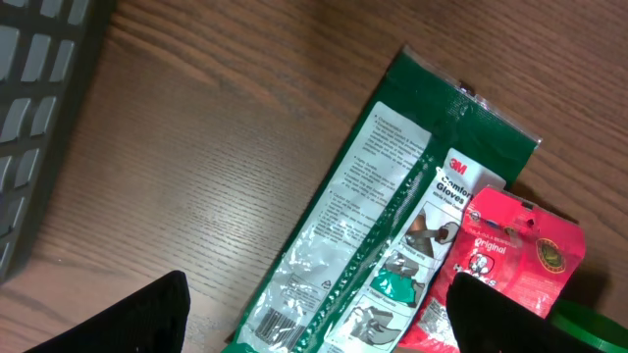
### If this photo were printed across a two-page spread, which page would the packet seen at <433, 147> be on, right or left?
right

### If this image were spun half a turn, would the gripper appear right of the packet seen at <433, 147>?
yes

